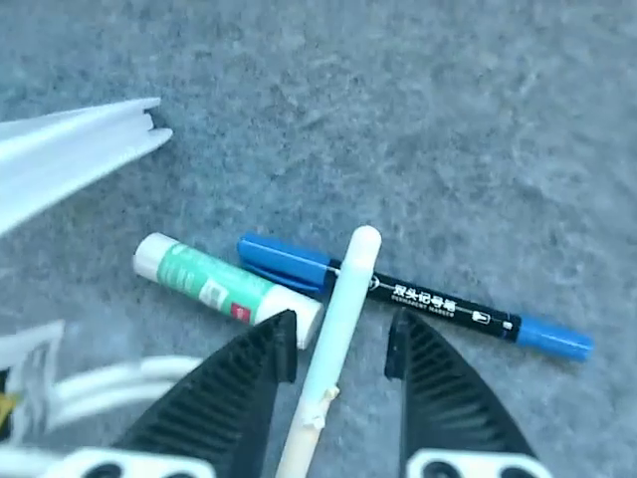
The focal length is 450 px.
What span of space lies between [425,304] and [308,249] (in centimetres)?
5.4

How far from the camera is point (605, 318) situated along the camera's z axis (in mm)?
165

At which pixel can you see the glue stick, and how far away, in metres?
(214, 287), 0.181 metres

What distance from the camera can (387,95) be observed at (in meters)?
0.183

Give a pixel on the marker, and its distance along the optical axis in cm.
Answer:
(398, 293), 17.3 cm

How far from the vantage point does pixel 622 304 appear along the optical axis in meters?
0.164

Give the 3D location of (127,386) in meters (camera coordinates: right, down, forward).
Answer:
(-0.093, 0.068, 0.207)

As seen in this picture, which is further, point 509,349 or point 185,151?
point 185,151

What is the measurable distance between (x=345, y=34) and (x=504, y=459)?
0.167 meters

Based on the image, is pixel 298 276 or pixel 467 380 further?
pixel 298 276

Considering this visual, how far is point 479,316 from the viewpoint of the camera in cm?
16.6

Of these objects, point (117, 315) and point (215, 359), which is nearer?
point (215, 359)

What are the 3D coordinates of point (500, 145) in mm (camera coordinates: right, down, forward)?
(66, -36, 174)

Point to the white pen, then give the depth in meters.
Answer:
(333,319), 0.169 meters

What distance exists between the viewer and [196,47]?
0.202 m

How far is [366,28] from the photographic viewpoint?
0.186 m

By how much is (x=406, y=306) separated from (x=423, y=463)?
99mm

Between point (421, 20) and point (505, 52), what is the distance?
0.035 metres

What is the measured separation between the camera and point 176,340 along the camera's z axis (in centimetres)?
20.3

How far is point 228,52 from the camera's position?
0.652 ft
